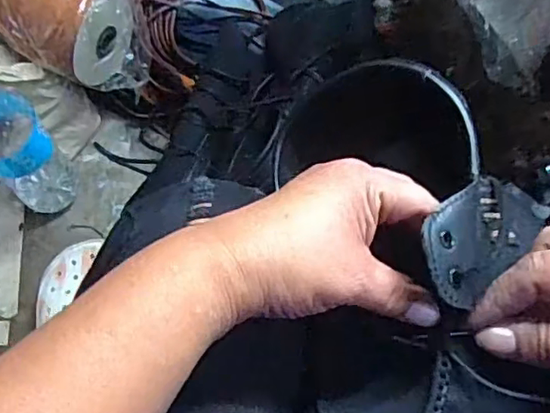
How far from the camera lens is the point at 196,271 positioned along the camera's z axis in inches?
9.47

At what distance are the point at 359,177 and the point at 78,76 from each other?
49.3 centimetres

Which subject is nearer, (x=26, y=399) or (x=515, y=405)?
(x=26, y=399)

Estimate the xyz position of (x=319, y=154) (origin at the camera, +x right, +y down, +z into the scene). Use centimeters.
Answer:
(5.3, -6.2, 74.6)

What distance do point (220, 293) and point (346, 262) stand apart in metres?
0.058

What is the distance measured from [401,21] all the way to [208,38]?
22.8 cm

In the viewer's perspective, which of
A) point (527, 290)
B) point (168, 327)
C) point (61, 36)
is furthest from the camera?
point (61, 36)

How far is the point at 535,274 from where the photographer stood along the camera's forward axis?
27.5 cm

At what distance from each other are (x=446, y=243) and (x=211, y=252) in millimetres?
107

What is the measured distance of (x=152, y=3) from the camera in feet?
2.387

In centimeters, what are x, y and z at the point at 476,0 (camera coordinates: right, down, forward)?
(15.2, -15.6, 49.1)

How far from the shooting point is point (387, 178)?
0.936 ft

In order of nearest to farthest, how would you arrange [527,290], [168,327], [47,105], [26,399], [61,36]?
[26,399], [168,327], [527,290], [61,36], [47,105]

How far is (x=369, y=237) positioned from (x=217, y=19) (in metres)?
0.560

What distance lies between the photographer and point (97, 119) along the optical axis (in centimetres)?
79.5

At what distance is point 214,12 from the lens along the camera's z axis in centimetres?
76.7

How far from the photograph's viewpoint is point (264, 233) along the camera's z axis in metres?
0.254

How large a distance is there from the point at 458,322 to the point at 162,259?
0.480 feet

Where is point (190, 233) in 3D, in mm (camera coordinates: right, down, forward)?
(-36, 12, 258)

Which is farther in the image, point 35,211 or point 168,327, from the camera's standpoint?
point 35,211

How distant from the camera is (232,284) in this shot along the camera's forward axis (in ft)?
0.805

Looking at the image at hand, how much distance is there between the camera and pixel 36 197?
0.745m

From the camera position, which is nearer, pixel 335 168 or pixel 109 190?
pixel 335 168
